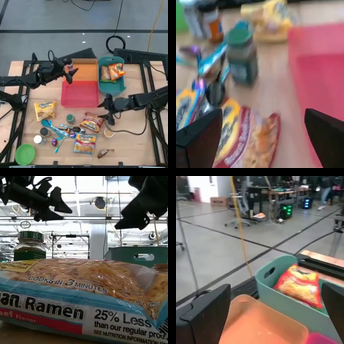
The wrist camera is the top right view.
Distance from the end of the fingers to the green-lidded jar at column 242, row 54, please.
The fingertips are 6.3 inches from the green-lidded jar at column 242, row 54.
